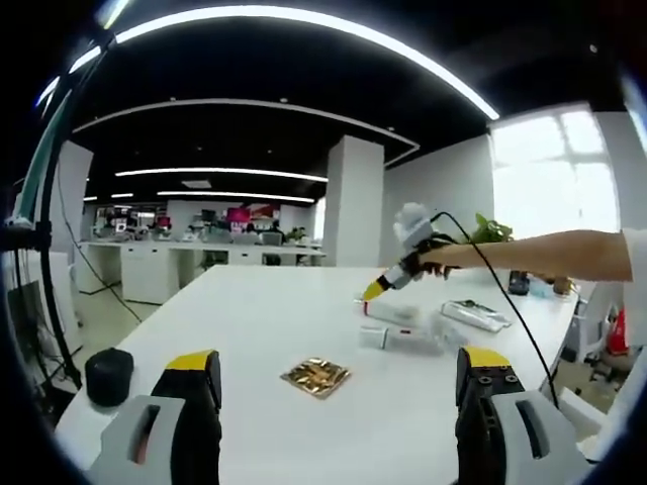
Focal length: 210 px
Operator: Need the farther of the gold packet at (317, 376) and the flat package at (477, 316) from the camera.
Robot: the flat package
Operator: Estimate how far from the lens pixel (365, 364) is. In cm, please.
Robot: around 26.0 centimetres
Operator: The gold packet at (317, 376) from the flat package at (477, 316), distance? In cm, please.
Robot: around 38.4 centimetres
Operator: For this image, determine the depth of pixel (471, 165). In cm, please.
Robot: around 223.5 centimetres
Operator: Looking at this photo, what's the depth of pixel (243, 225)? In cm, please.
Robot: around 476.0 centimetres
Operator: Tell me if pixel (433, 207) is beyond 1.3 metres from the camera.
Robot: yes
